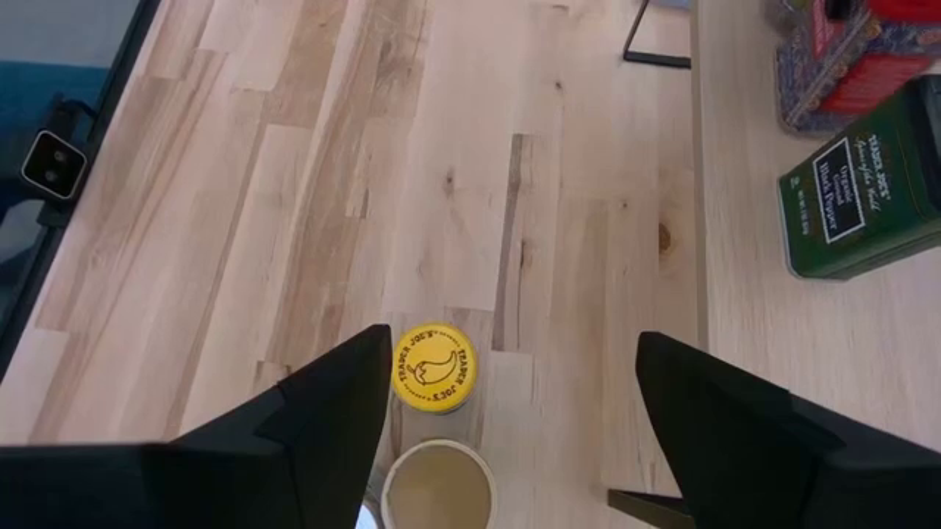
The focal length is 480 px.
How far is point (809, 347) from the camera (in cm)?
22.9
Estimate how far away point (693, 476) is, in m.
0.084
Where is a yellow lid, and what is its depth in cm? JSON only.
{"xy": [435, 357], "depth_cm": 26.1}
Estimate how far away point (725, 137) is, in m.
0.265
